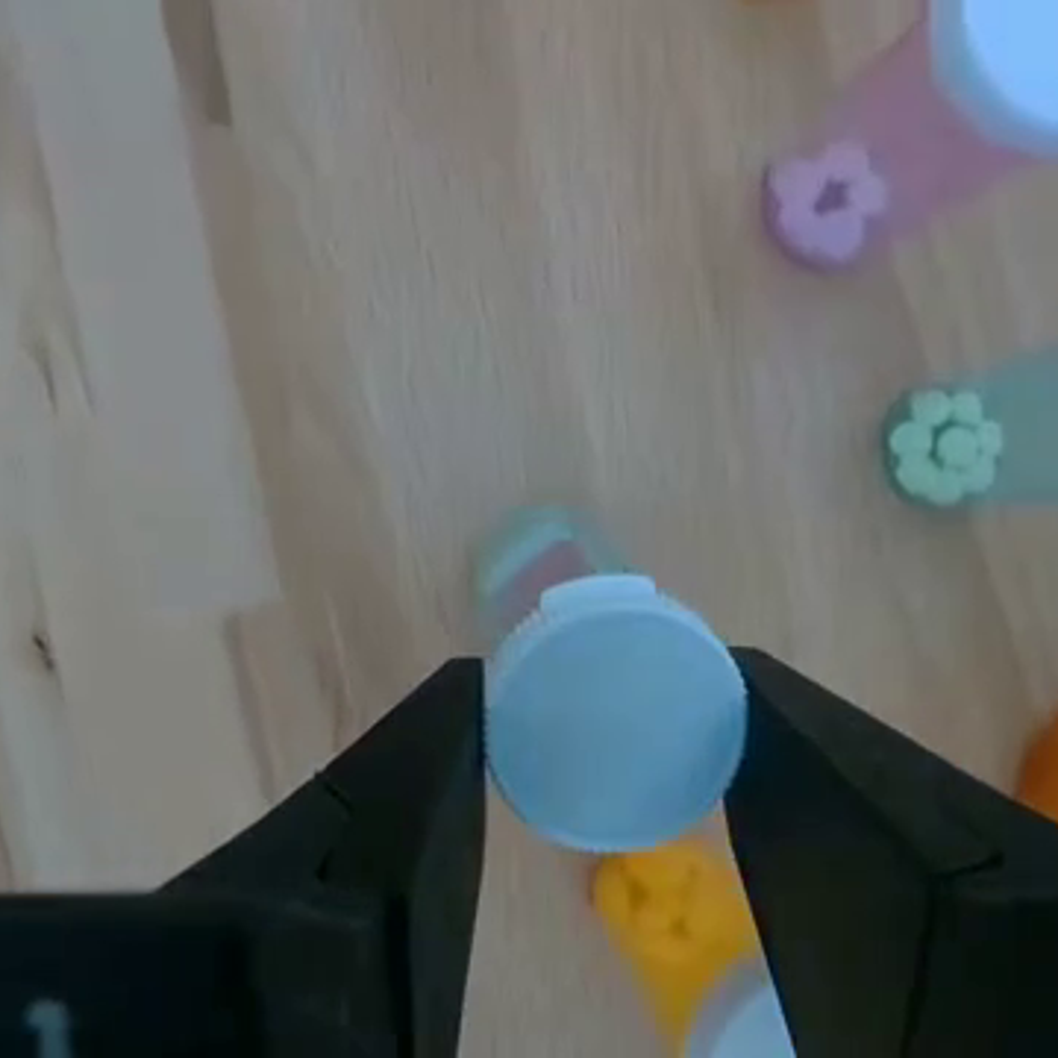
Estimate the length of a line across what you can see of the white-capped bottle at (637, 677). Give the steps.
True size ~ 2.3 cm
Edge pixels: (485, 685), (734, 672)
Apparent size = sqrt((734 - 485)**2 + (685 - 672)**2) = 249 px
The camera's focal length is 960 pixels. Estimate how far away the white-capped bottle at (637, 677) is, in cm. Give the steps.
Depth = focal length * true size / apparent size = 960 * 2.3 / 249 = 8.9 cm
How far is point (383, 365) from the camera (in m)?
0.151
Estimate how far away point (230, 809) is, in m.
0.289
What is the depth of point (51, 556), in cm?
28.4
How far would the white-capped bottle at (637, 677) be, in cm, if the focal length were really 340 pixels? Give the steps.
Depth = focal length * true size / apparent size = 340 * 2.3 / 249 = 3.1 cm
